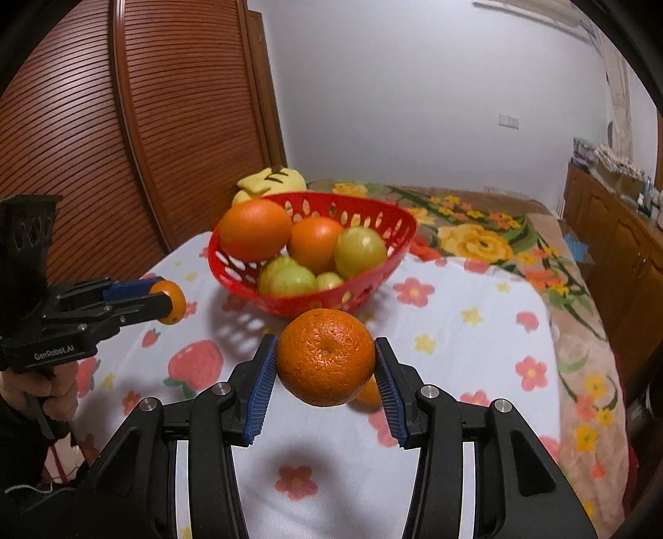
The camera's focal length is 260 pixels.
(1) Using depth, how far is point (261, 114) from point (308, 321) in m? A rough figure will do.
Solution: Around 1.34 m.
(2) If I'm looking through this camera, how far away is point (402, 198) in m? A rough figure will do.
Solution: Around 1.21 m.
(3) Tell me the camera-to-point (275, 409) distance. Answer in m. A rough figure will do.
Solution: Estimated at 0.21 m.
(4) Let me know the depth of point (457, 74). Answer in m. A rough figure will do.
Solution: Its depth is about 1.23 m.
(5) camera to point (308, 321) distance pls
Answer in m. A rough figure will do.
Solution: 0.11 m from the camera.
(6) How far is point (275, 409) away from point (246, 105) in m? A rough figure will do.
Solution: 1.30 m or so.
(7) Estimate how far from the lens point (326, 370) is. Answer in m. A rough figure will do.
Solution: Maybe 0.09 m.
